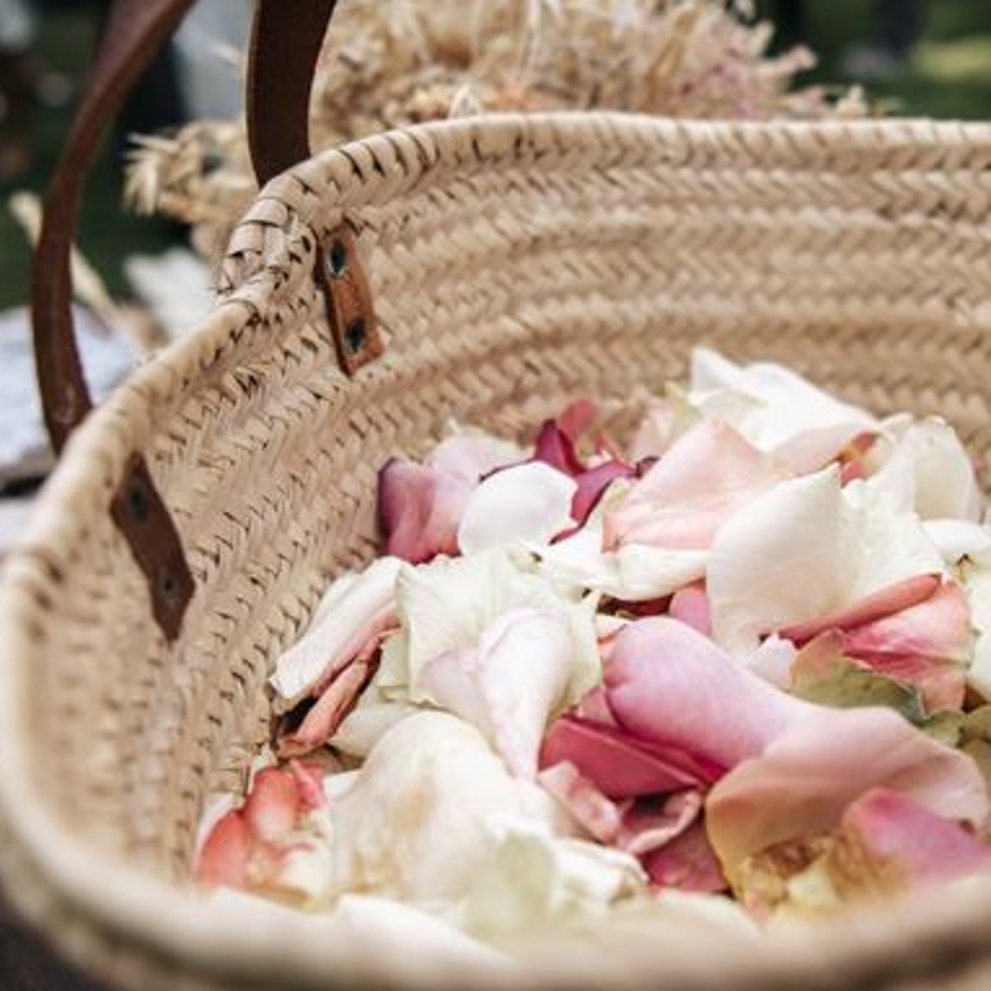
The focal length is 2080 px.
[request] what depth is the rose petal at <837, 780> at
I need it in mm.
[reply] About 434 millimeters
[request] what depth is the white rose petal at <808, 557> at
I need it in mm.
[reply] About 496 millimeters
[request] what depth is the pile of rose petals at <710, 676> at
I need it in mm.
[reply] About 461 millimeters
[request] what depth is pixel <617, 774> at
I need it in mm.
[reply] About 461 millimeters
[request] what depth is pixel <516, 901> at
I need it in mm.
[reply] About 419 millimeters
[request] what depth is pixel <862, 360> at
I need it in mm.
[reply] About 637 millimeters
